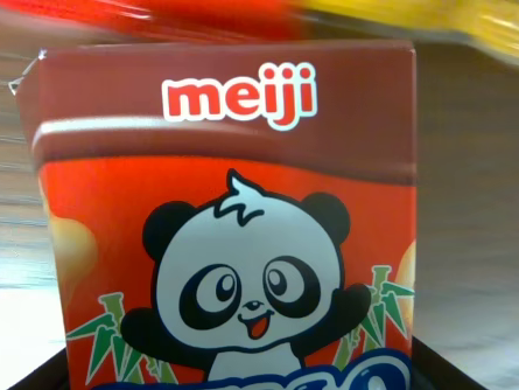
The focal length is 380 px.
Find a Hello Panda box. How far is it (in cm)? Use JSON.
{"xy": [224, 153], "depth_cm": 5.9}
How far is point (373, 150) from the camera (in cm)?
6.1
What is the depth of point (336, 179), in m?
0.061
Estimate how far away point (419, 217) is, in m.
0.112
